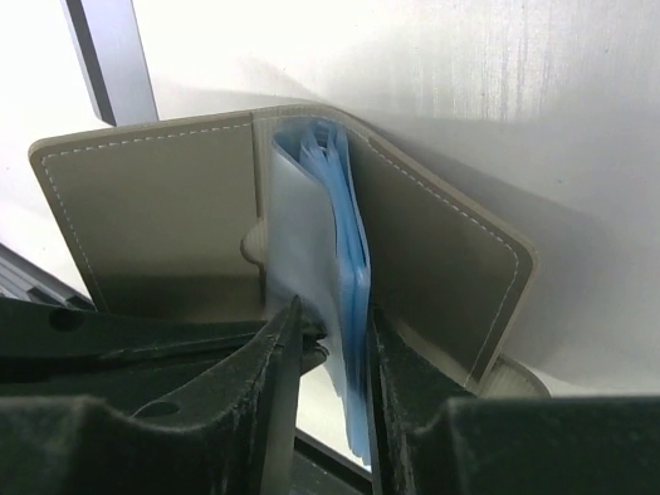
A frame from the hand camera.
depth of the surface at x=605, y=295: 4.7 in.
the surface at x=465, y=6 distance to camera: 4.2 in.
Distance (the surface at x=605, y=295, the surface at x=392, y=285): 2.3 in.
spatial distance the surface at x=465, y=6 to the surface at x=321, y=313: 3.8 in.
